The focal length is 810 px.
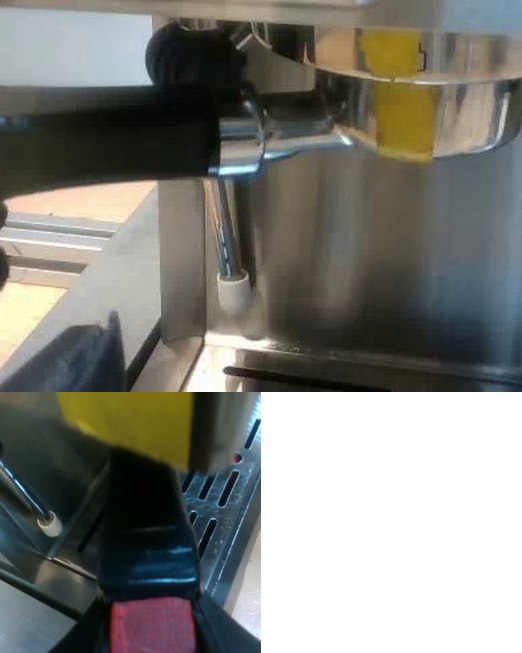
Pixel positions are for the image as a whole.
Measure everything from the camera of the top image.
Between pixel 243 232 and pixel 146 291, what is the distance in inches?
3.48

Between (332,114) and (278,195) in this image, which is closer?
(332,114)

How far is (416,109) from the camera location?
20.4 centimetres

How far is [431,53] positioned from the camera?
0.576 feet

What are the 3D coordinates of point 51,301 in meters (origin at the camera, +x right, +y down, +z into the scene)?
(-0.116, 0.058, 0.465)

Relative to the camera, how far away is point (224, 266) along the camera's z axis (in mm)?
315

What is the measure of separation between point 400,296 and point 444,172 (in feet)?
0.179

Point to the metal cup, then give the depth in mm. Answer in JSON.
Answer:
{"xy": [444, 111], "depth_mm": 201}

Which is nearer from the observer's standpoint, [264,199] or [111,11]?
[111,11]

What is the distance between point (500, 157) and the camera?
11.06 inches

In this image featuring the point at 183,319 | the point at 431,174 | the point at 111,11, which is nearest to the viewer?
the point at 111,11

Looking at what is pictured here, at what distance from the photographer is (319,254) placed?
311mm

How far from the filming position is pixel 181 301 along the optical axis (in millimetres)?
338

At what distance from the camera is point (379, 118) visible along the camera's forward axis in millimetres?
212

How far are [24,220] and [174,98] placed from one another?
301mm

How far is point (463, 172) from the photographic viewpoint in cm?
28.5

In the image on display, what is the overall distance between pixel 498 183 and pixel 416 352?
7.9 centimetres

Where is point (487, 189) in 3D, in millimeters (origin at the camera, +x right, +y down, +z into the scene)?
(81, -2, 287)
